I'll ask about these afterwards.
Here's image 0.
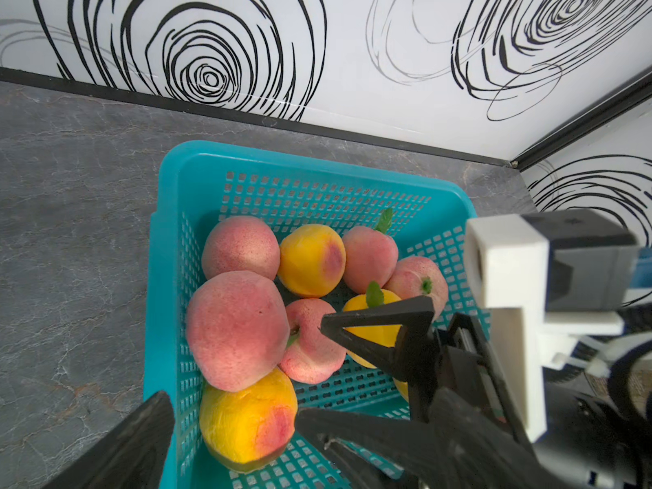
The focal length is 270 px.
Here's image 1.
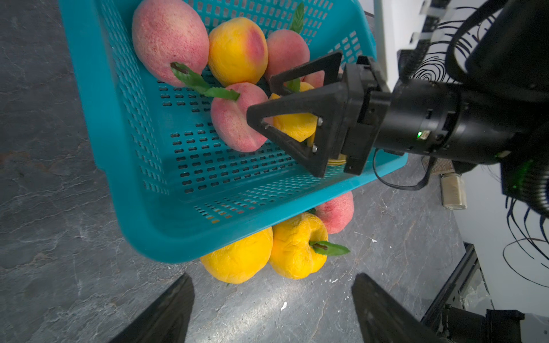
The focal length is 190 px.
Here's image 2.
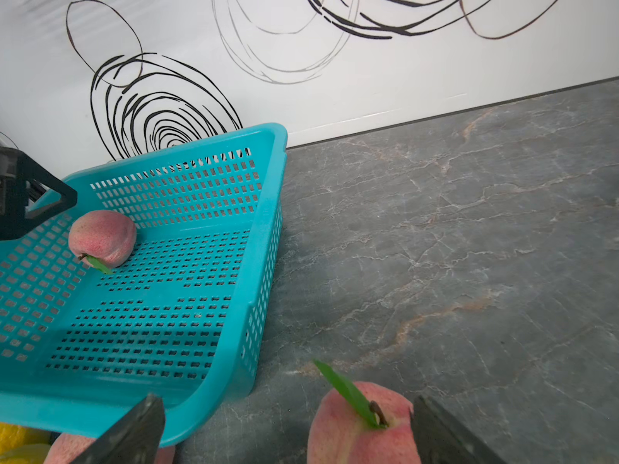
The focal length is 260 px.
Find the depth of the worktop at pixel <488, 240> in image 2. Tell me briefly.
Estimated at 252mm.
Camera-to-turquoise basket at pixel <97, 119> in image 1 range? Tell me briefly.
Estimated at 109mm.
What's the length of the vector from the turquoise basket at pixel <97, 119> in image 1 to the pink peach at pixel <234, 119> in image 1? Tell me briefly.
~110mm
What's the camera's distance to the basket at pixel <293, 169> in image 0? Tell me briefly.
Depth: 251mm.
